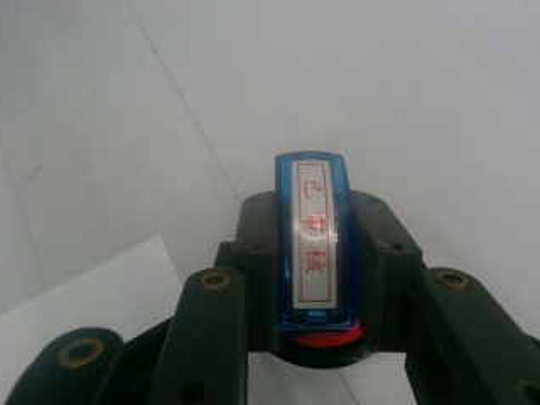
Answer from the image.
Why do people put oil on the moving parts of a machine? Oil reduces friction between moving parts, so they run more smoothly and wear out more slowly.
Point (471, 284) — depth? About 6.9 centimetres
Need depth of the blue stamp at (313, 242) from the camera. About 9.2 centimetres
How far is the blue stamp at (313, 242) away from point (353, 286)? About 1.5 centimetres
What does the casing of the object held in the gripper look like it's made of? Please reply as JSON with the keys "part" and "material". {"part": "casing", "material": "plastic"}
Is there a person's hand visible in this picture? No, there is no human hand in view.
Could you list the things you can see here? I can see a dark robotic gripper, a blue item with a white label bearing red characters, something round with a red part beneath it, and a sheet of white paper on a pale surface.
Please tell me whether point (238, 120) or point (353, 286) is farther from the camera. Point (238, 120)
